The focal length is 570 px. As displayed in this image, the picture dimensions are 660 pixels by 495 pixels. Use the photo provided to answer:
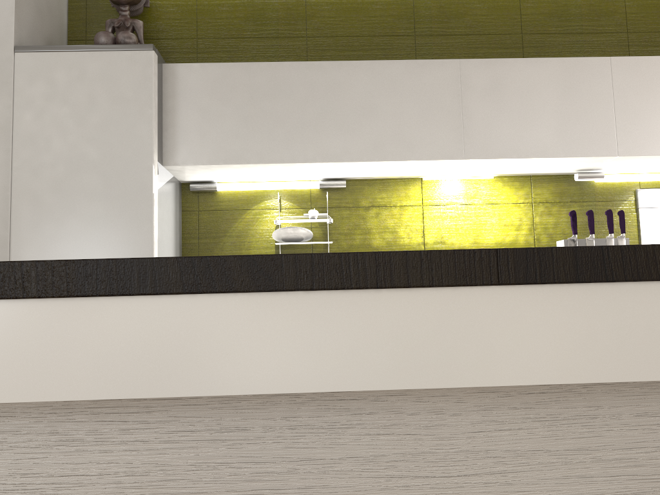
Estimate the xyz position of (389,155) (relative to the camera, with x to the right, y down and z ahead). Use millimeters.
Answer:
(245, -378, 2352)

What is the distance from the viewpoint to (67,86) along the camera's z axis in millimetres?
2205

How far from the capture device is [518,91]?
2394 mm

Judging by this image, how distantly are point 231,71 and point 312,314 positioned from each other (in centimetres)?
180

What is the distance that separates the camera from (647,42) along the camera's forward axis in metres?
2.78

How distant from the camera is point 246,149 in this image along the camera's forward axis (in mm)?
2336

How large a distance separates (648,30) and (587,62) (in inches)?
25.9

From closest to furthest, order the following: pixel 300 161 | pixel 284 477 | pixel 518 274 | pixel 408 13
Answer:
1. pixel 518 274
2. pixel 284 477
3. pixel 300 161
4. pixel 408 13

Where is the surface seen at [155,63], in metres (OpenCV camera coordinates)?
(-0.69, -0.72, 2.25)

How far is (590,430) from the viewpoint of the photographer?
1007 millimetres

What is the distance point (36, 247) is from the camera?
2.14m

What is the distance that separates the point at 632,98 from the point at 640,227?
63 cm

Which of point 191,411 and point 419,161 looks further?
point 419,161

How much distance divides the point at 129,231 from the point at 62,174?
13.3 inches

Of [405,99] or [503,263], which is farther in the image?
[405,99]

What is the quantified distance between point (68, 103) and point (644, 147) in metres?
2.33

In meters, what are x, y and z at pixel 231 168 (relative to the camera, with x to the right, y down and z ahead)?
(-0.41, -0.33, 2.40)

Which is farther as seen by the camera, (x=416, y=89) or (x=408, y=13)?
(x=408, y=13)

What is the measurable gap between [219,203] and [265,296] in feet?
6.25

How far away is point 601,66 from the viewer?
2413 mm

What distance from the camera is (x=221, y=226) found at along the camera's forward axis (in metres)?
2.64

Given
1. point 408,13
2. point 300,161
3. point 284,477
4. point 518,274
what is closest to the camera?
point 518,274

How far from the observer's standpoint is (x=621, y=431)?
101 centimetres
